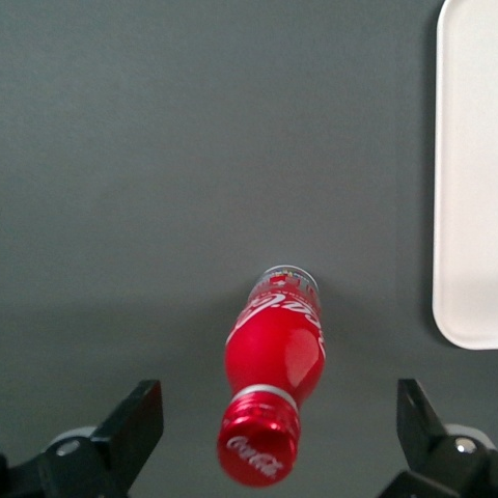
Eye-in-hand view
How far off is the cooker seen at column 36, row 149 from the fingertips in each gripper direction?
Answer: Cooker not found
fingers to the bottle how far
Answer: ~0.008 m
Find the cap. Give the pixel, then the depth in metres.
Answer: column 258, row 447, 0.131 m
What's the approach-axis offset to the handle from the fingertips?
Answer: Not found
